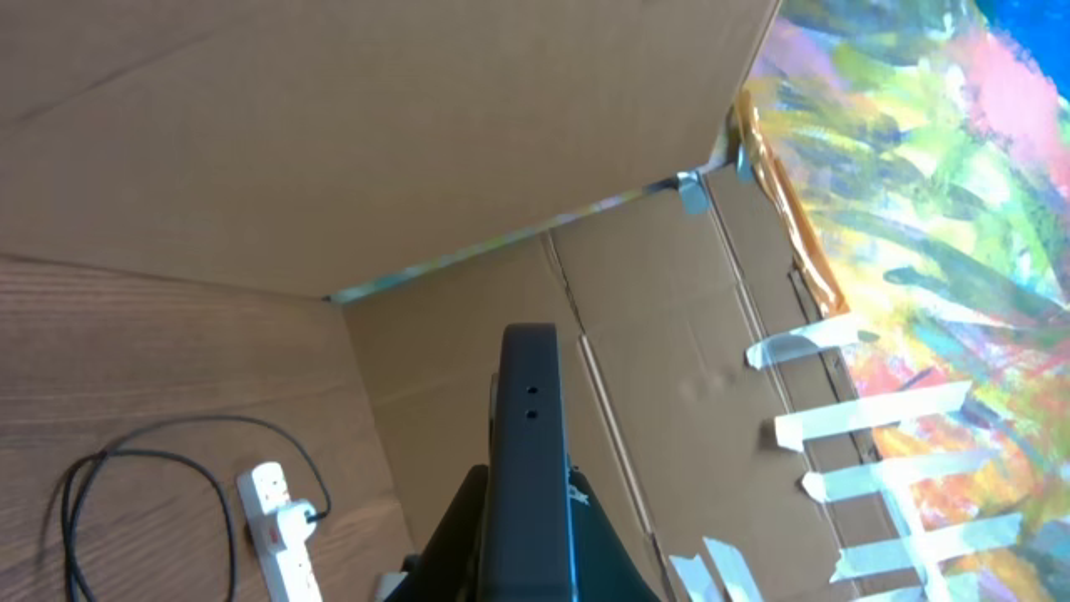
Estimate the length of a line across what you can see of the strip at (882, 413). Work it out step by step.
Real size ≈ 33.4 cm
Edges: (776, 436), (966, 395)
Size in pixels = √((966 - 776)² + (436 - 395)²) = 194 px
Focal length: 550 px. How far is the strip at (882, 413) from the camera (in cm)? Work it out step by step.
Depth = focal length × real size / size in pixels = 550 × 33.4 / 194 = 94.7 cm
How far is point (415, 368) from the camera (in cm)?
105.8
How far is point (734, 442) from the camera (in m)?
0.977
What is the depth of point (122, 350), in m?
0.576
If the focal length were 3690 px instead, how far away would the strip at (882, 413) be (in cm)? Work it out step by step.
Depth = focal length × real size / size in pixels = 3690 × 33.4 / 194 = 635.3 cm
